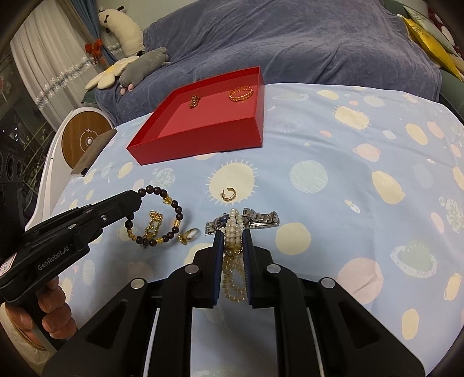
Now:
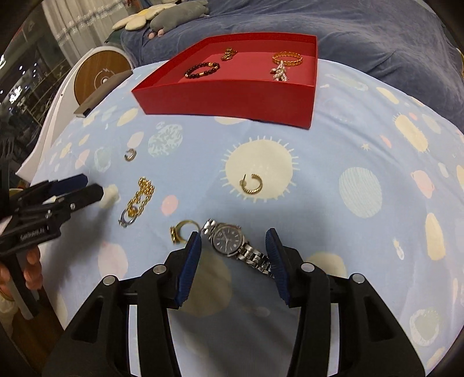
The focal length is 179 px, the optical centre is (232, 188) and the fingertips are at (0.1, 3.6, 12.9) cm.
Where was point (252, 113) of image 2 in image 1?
[220, 147]
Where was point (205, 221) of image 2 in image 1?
[205, 224]
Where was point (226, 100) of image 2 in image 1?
[199, 142]
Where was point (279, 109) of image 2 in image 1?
[237, 139]
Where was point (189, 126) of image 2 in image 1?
[177, 167]
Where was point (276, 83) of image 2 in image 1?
[232, 122]
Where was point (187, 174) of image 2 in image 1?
[184, 200]
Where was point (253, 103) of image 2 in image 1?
[219, 139]
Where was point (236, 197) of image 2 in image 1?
[220, 205]
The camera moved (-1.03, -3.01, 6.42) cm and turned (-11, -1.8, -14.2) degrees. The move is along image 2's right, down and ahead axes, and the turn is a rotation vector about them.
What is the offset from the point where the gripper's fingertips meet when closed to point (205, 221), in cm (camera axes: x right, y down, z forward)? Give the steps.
Match in image 1: (205, 224)
Lens distortion: small
Corrected for the turn = (205, 224) rotated by (11, 1.8, 14.2) degrees = (207, 183)
Shift in y = 183 − 221 = -38 px
Pixels from centre = 183 − 188 = -5 px
Depth = (focal length × move down − pixels from centre × move ahead) / shift = (179 × (-3.01) − (-5) × 6.42) / (-38) = (-538.79 − (-32.1)) / (-38) = -506.69 / (-38) = 13.3 cm
Right of the camera = (x − centre x) × depth / focal length = (205 − 232) × 13.3 / 179 = -2.0 cm
Down from the camera = (y − centre y) × depth / focal length = (221 − 188) × 13.3 / 179 = 2.5 cm
From the fingertips = (right, down, depth) − fingertips = (-2.0, 2.5, 13.3) − (0.1, 3.6, 12.9) = (-2.1, -1.1, 0.4) cm
Between the fingers? maybe
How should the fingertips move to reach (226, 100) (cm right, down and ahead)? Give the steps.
Match in image 1: (199, 142)
Lens distortion: small
Corrected for the turn = (199, 142) rotated by (11, 1.8, 14.2) degrees = (220, 97)
Shift in x = 220 − 226 = -6 px, too small to triangulate
Depth by eye ≈ 17.0 cm
Right of the camera ≈ -0.6 cm
Down from the camera ≈ -9.2 cm
From the fingertips = (right, down, depth) − fingertips = (-0.6, -9.2, 17.0) − (0.1, 3.6, 12.9) = (-0.7, -12.8, 4.1) cm
Between the fingers? no
